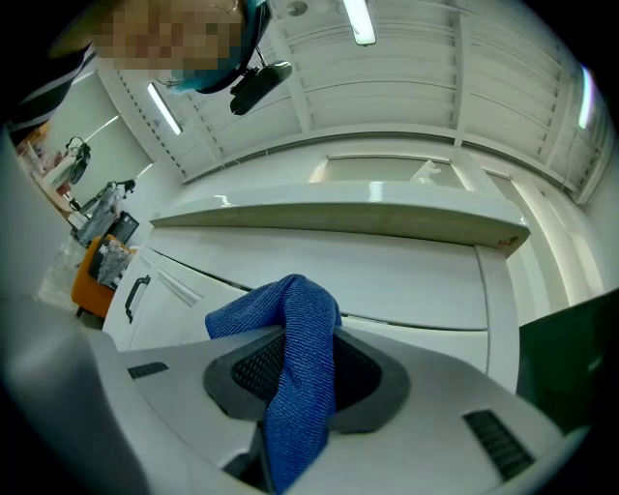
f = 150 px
Q: What is the depth value of the cloth at column 301, row 366?
A: The estimated depth of the cloth at column 301, row 366 from the camera is 7.4 cm.
Q: Tell me the distance between the cloth at column 301, row 366 and the cabinet at column 406, row 281.
A: Measured point to point, the cloth at column 301, row 366 and the cabinet at column 406, row 281 are 11.8 cm apart.
Q: If I'm looking through this camera, how far away is the cabinet at column 406, row 281?
A: Seen from the camera, the cabinet at column 406, row 281 lies at a depth of 12.4 cm.
Q: What's the camera depth reading for the spot at pixel column 414, row 343?
A: From the lens, the spot at pixel column 414, row 343 is about 9.2 cm away.
Q: Estimate how far the spot at pixel column 357, row 281 lies from the spot at pixel column 250, row 138 in the physical scene.
A: The vector from the spot at pixel column 250, row 138 to the spot at pixel column 357, row 281 has a length of 296.0 cm.
